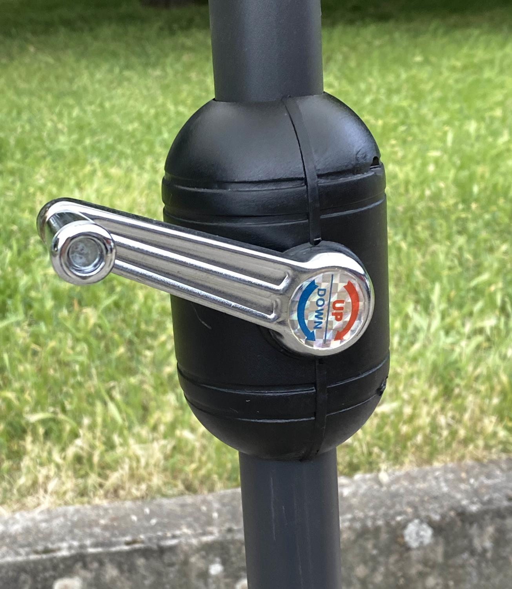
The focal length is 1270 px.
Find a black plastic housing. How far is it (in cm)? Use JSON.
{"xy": [274, 214], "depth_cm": 43.2}
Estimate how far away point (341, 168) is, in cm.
43.6
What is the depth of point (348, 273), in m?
0.421
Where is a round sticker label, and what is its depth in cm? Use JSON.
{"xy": [330, 310], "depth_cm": 42.4}
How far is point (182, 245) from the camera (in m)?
0.410
